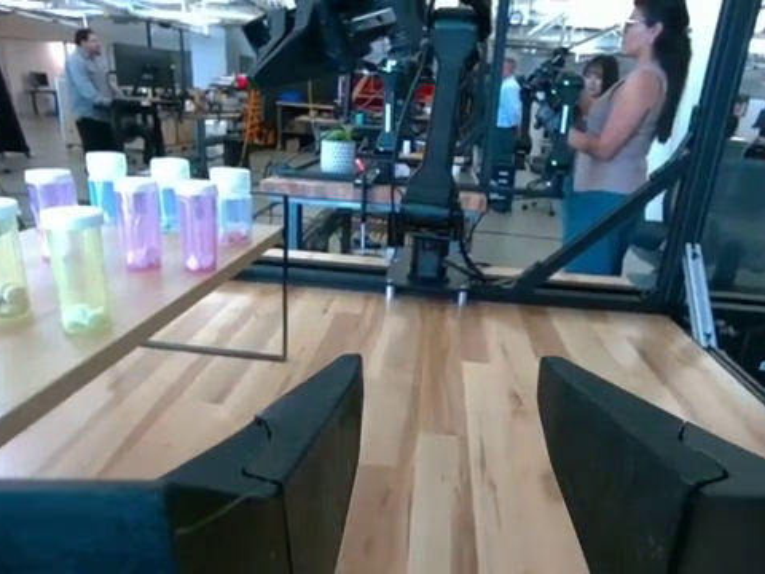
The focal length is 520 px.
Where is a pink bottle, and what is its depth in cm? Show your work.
Location: (139, 222)
Opposite edges: (134, 177), (144, 269)
Size in the image = sqrt((144 - 134)^2 + (269 - 177)^2) = 93 px
Real size: about 6.3 cm
Depth = focal length * real size / size in the image = 520 * 6.3 / 93 = 35.2 cm
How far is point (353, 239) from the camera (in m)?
2.78
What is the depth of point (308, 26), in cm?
46.0
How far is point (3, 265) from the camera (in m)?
0.26
